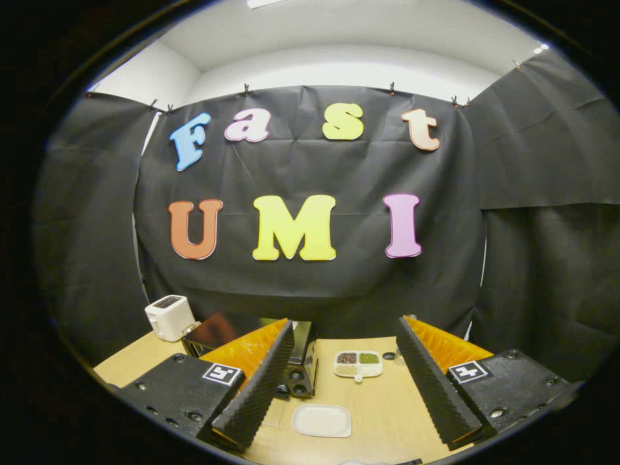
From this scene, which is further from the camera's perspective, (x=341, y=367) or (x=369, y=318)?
(x=369, y=318)

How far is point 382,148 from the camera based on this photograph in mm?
860

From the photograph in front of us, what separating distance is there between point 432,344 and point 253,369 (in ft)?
0.334

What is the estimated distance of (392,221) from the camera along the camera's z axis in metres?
0.827

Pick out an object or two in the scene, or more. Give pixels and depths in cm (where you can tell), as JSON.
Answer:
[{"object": "oven", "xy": [298, 373], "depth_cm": 40.0}, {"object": "white divided dish", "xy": [358, 364], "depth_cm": 56.0}, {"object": "plate", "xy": [322, 420]}]

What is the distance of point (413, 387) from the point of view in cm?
40.5

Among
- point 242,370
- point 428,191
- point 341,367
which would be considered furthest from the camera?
point 428,191

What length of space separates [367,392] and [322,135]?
115.0 cm

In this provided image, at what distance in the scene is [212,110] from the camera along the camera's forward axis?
2.961 ft

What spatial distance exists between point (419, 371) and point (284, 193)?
2.841 feet

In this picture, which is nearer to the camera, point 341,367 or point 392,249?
point 341,367

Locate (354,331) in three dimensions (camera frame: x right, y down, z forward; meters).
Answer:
(0.183, 0.495, 0.817)

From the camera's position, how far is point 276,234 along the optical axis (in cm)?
86.9

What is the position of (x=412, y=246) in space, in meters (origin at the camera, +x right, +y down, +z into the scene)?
(0.429, 0.066, 0.810)

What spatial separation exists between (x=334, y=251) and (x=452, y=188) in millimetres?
664

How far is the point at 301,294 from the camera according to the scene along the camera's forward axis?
84.3 cm

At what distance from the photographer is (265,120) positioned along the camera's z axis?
90.4cm

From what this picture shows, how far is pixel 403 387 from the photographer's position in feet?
1.369
